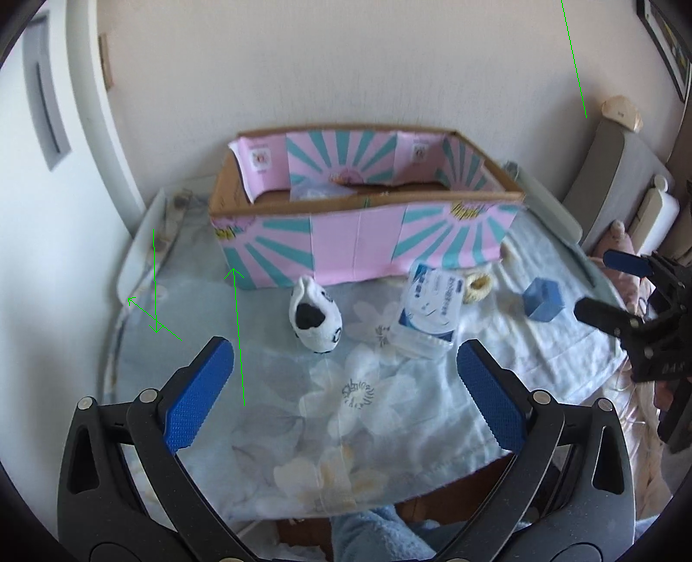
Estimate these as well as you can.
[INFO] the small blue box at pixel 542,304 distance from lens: 0.251 meters
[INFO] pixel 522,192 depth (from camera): 0.248 meters
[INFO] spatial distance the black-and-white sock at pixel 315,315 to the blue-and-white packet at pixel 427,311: 0.106 meters
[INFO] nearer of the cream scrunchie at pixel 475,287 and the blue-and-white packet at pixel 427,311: the blue-and-white packet
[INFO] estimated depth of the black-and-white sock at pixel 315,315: 0.222 meters
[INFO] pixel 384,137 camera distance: 0.334 meters
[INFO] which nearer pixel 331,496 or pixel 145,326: pixel 331,496
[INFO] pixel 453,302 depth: 0.250 meters
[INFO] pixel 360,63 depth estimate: 0.262 meters
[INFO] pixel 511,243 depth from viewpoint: 0.346 meters
